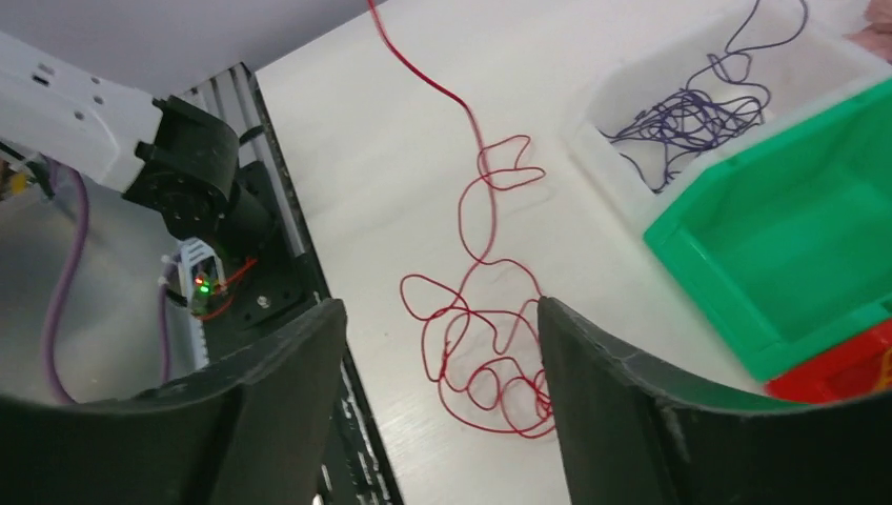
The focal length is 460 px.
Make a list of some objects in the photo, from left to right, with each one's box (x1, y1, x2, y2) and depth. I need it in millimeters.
1. red string: [367, 0, 554, 439]; 338 mm
2. white plastic bin: [568, 0, 892, 235]; 327 mm
3. dark purple string: [602, 0, 809, 194]; 391 mm
4. green plastic bin: [644, 80, 892, 381]; 329 mm
5. red plastic bin: [766, 320, 892, 403]; 243 mm

